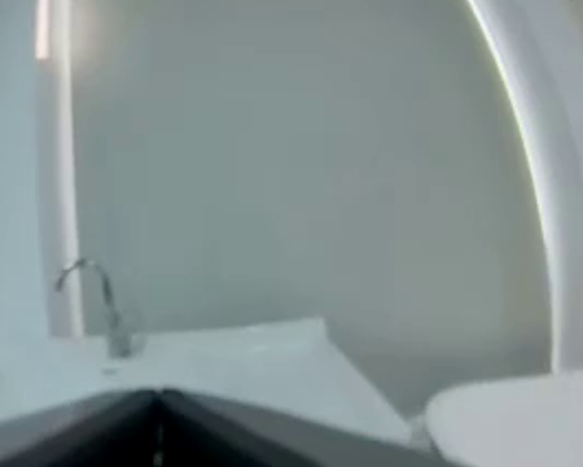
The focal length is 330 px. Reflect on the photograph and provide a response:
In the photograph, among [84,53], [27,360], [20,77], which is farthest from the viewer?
[84,53]

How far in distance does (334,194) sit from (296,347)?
44.3cm

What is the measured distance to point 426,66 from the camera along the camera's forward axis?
1018 millimetres

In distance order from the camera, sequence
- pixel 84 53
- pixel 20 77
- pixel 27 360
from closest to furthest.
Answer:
pixel 27 360 < pixel 20 77 < pixel 84 53

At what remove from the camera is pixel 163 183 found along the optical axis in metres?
0.953

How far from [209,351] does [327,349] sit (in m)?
0.262

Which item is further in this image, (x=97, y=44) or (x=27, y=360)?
(x=97, y=44)

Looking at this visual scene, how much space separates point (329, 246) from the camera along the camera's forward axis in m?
0.965

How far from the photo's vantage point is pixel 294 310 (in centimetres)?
95.0

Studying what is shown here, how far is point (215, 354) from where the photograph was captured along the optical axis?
713 millimetres

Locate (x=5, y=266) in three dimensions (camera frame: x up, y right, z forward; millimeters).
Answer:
(-109, -853, 745)

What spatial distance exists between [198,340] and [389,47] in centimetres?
102.8

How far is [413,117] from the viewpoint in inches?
39.52

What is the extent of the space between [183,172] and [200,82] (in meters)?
0.304

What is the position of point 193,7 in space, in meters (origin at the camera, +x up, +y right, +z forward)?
(0.796, -0.281, 0.996)

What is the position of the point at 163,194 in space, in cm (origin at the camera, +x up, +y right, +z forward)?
(12.3, -38.1, 95.0)

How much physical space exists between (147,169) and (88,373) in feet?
2.095

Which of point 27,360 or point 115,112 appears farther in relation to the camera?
point 115,112

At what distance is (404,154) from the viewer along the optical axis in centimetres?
99.4

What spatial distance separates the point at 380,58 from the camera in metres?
1.010

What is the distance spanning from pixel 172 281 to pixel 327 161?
576 mm

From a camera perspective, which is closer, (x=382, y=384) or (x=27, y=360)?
(x=27, y=360)

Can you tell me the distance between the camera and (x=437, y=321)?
0.974 metres
